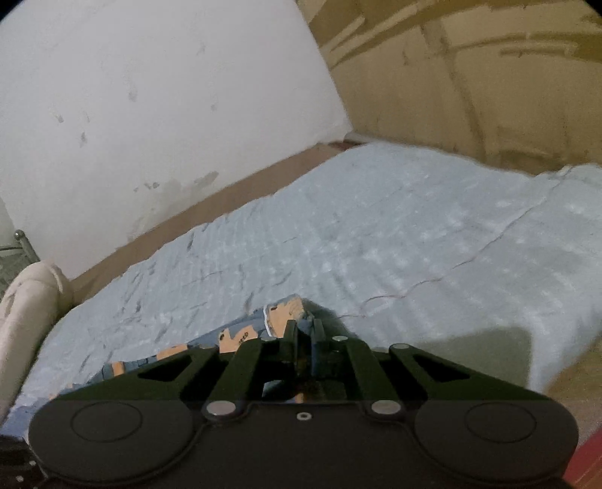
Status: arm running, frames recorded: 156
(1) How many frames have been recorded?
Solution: 156 frames have been recorded.
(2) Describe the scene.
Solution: A black gripper is in front of a bed-like surface spread with a pale, wrinkled cover. A patterned cloth lies near the gripper's tips, and a rolled white bundle sits at the left. Behind are a marked white wall and a brownish panel with darker streaks.
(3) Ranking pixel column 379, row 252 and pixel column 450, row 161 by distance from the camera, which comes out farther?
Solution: pixel column 450, row 161
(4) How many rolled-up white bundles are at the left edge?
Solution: There is one rolled-up white bundle at the left edge.
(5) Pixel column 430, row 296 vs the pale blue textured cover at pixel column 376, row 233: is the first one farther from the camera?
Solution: No
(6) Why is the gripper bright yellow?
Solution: The gripper isn't yellow; it is black.
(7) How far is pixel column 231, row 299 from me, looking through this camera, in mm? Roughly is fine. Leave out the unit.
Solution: 338
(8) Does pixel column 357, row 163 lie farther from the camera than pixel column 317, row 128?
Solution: No
